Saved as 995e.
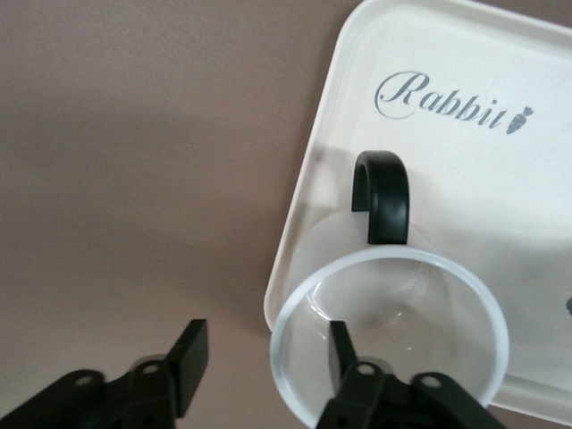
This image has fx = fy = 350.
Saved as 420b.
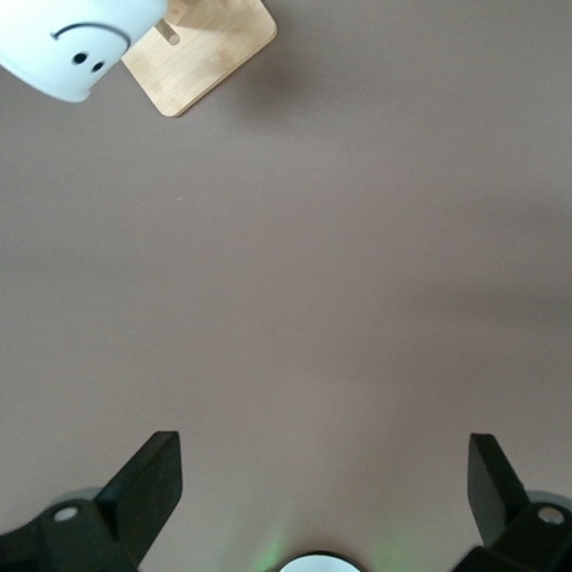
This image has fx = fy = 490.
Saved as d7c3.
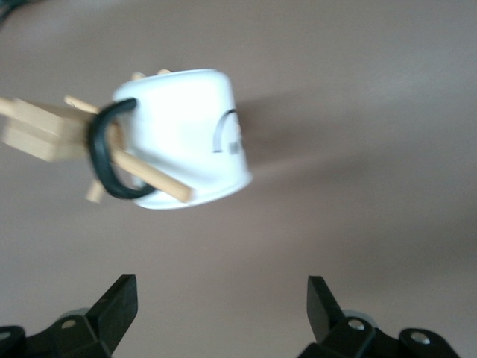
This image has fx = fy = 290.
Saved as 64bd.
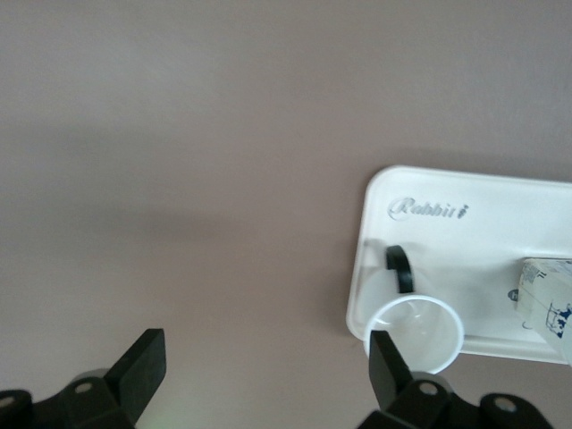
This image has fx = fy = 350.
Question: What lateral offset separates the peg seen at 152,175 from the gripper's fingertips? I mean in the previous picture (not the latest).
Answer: It's 4.2 cm to the left.

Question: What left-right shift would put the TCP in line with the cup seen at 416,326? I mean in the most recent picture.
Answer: Around 16.8 cm to the right.

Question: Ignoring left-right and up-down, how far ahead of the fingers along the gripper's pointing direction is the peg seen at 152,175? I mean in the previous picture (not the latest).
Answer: It's 1.1 cm.

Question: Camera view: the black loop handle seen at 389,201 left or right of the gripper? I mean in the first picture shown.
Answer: Right, judging by the image.

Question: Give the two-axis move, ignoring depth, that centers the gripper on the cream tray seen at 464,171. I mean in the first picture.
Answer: Move 11.4 cm to the right and 8.6 cm up to align with the cream tray seen at 464,171.

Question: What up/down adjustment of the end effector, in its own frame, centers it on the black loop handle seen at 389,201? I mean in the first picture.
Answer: Should be 7.1 cm up.

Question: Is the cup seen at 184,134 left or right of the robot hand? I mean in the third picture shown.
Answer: From what I can see, left.

